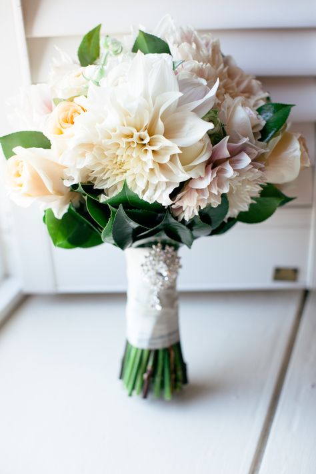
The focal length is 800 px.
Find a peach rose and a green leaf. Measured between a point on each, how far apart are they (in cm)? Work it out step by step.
Peach rose: at (38, 180), depth ≈ 70.5 cm
Green leaf: at (132, 201), depth ≈ 70.0 cm
Difference across the image ≈ 8.5 cm
Depth difference = 70.5 - 70.0 = 0.5 cm
Total distance = √(difference across the image² + depth difference²) = √(8.5² + 0.5²) = 8.5 cm
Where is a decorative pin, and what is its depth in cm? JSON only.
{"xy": [160, 271], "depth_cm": 78.4}
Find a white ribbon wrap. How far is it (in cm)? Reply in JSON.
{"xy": [144, 313], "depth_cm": 81.3}
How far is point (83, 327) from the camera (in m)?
0.976
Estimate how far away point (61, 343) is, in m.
0.942
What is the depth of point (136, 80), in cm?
66.4
